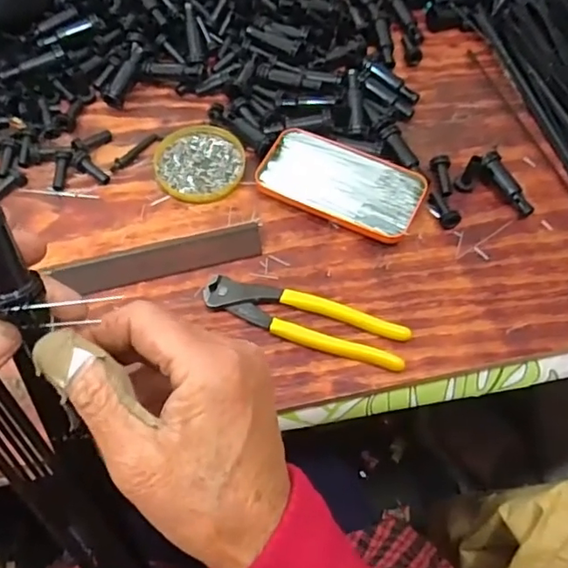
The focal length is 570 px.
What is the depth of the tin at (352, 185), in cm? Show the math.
Edges: (265, 156), (415, 215)
Actual size across the line of sight ≈ 14.8 cm
Size in pixels = √((415 - 265)² + (215 - 156)²) = 161 px
Distance = focal length × actual size / size in pixels = 570 × 14.8 / 161 = 52.4 cm
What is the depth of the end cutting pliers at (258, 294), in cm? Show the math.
Edges: (202, 295), (402, 358)
Actual size across the line of sight ≈ 17.0 cm
Size in pixels = √((402 - 202)² + (358 - 295)²) = 210 px
Distance = focal length × actual size / size in pixels = 570 × 17.0 / 210 = 46.1 cm
